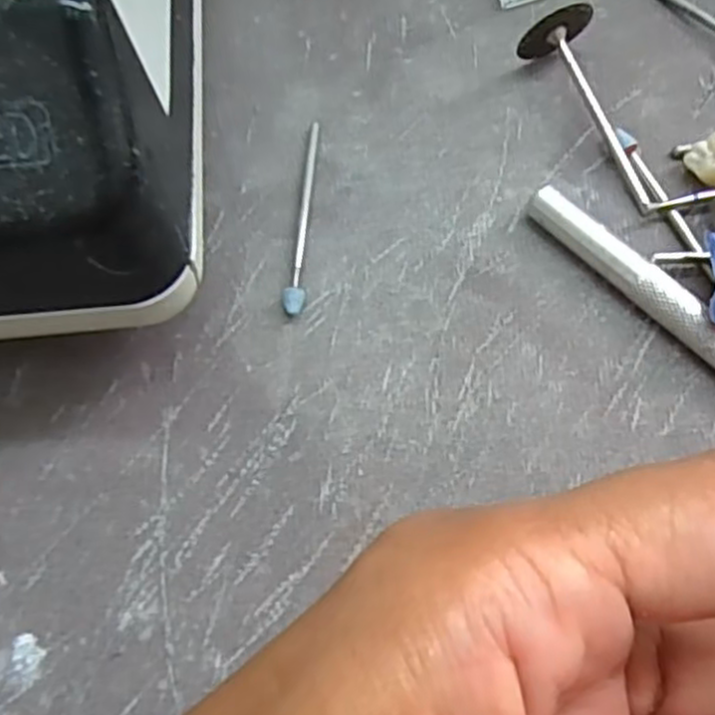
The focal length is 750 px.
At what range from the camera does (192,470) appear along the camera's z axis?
14.1 centimetres

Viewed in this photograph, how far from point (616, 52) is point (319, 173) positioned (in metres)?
0.08

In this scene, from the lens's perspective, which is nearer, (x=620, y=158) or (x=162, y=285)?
(x=162, y=285)

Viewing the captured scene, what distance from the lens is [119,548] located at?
13.6 cm

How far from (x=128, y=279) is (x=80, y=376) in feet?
0.14

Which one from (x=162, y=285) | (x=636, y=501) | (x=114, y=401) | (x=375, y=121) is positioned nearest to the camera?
(x=636, y=501)

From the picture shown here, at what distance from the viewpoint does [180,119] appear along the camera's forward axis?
0.13 m

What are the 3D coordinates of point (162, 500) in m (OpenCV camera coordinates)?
(-0.036, 0.026, 0.139)

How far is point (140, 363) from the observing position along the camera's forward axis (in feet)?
0.48

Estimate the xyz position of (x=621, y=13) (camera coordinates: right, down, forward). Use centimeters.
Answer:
(6.3, -8.2, 17.7)

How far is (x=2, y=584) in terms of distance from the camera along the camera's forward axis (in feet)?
0.44

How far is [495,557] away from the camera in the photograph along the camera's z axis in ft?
0.27

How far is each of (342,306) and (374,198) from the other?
1.03 inches

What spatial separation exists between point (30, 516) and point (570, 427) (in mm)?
101

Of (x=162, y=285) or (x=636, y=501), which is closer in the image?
(x=636, y=501)

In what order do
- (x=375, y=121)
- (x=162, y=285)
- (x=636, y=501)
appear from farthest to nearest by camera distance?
(x=375, y=121) > (x=162, y=285) > (x=636, y=501)

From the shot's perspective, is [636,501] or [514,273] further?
[514,273]

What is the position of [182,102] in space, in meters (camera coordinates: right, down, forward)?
(-0.030, -0.044, 0.128)

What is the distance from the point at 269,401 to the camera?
0.14 meters

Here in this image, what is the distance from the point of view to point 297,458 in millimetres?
141

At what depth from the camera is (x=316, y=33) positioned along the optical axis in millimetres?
177
